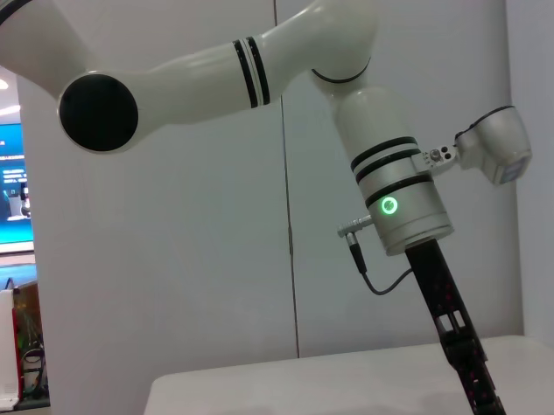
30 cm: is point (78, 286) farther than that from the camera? Yes
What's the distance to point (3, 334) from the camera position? 207.9 cm
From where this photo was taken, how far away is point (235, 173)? 81.0 cm
